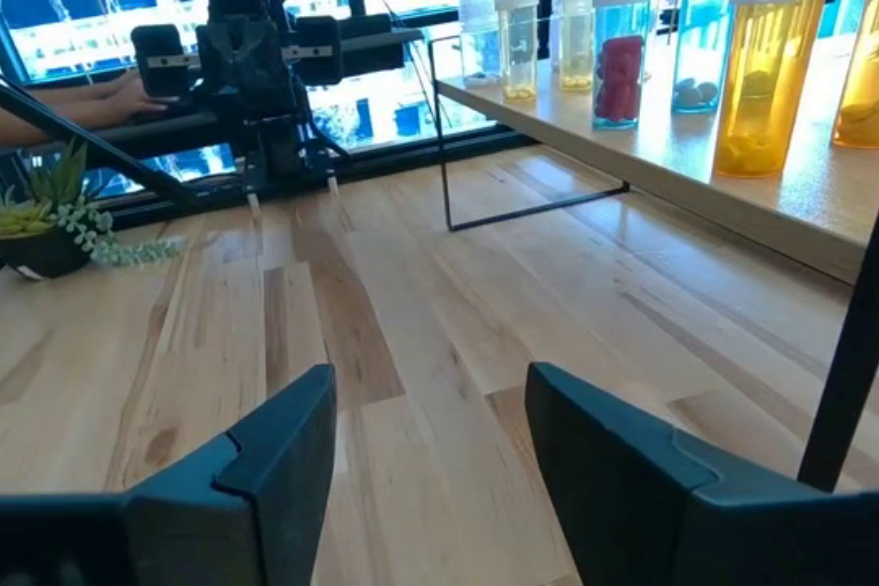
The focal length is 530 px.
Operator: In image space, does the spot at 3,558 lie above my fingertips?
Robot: No
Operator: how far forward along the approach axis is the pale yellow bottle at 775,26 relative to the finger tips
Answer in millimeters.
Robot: 83 mm
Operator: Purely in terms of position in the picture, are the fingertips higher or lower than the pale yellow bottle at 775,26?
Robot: Lower
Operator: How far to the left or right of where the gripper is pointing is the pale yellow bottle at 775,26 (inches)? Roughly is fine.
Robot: Right 4 in
